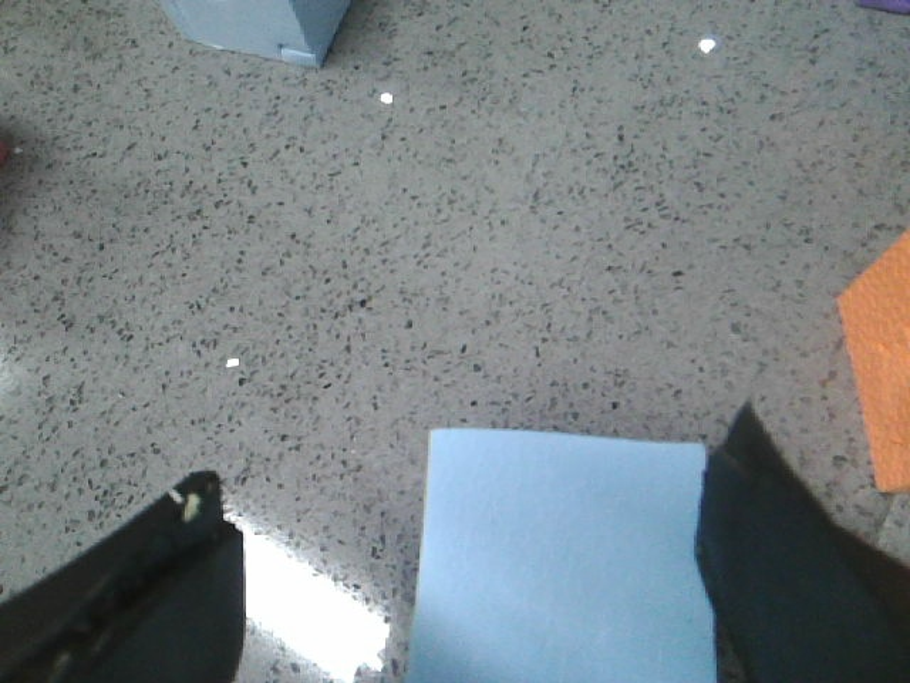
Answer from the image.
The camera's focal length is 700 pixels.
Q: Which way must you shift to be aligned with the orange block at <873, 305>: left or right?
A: right
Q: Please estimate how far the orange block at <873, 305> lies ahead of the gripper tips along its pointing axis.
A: 89 mm
